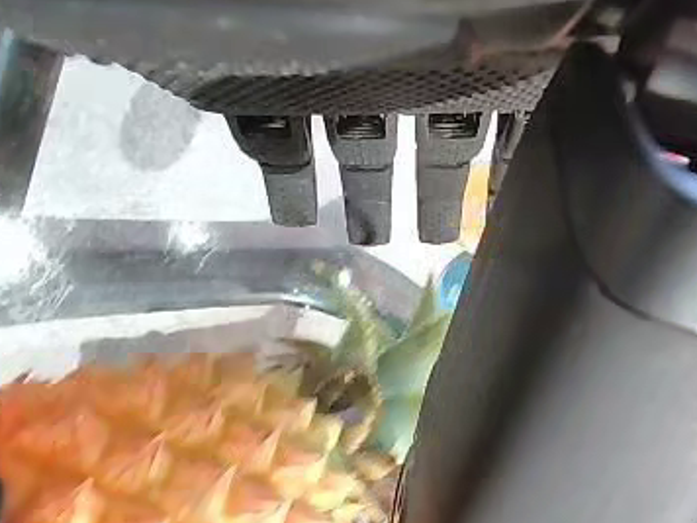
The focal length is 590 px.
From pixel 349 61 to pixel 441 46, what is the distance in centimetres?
1.1

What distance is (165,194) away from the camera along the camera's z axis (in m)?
0.29

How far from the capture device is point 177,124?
0.912 feet

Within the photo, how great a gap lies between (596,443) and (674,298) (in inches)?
0.73

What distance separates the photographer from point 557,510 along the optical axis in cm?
6.4

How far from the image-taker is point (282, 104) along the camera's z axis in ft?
0.33

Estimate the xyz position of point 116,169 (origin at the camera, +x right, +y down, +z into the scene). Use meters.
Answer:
(-0.101, -0.040, 0.271)

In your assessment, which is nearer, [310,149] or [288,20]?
[288,20]

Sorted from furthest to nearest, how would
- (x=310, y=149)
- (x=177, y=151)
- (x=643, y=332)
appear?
(x=177, y=151)
(x=310, y=149)
(x=643, y=332)

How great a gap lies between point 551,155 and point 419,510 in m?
0.05

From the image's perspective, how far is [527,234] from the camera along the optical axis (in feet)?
0.19

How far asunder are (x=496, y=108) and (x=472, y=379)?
0.165 ft

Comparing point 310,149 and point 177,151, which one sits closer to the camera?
point 310,149

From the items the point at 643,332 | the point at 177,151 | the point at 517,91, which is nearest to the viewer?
the point at 643,332

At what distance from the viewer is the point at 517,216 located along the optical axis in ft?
0.20

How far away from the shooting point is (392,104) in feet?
0.31

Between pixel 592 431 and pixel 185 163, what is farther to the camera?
pixel 185 163

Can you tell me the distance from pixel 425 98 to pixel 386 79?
10 mm

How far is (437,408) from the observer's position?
76mm

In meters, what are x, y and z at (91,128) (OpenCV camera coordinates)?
(-0.104, -0.054, 0.255)

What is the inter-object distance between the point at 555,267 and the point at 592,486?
2.6 cm

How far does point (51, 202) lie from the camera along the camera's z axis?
0.26 meters

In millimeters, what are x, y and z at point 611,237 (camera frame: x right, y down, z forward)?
(23, -2, 51)
